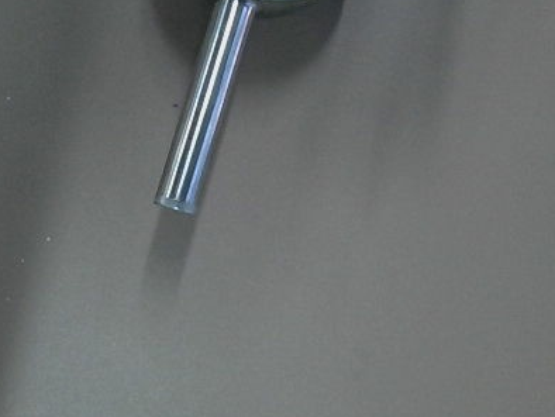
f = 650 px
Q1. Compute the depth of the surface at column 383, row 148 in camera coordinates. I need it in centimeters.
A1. The surface at column 383, row 148 has a depth from the camera of 33.8cm.

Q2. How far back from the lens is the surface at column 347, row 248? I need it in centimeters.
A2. The camera is separated from the surface at column 347, row 248 by 33.8cm.

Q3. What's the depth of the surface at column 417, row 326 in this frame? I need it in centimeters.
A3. Seen from the camera, the surface at column 417, row 326 lies at a depth of 34.6cm.

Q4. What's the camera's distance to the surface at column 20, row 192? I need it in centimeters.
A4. In this image, the depth of the surface at column 20, row 192 is roughly 30.7cm.

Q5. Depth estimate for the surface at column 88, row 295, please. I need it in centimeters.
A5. The photo places the surface at column 88, row 295 at a depth of 31.5cm.

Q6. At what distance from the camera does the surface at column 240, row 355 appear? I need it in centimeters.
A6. Along the camera's viewing axis, the surface at column 240, row 355 is 33.1cm out.

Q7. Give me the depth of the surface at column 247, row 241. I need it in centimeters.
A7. Along the camera's viewing axis, the surface at column 247, row 241 is 32.8cm out.

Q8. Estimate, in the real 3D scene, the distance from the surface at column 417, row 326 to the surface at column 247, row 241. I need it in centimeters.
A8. distance from the surface at column 417, row 326 to the surface at column 247, row 241 is roughly 10.0cm

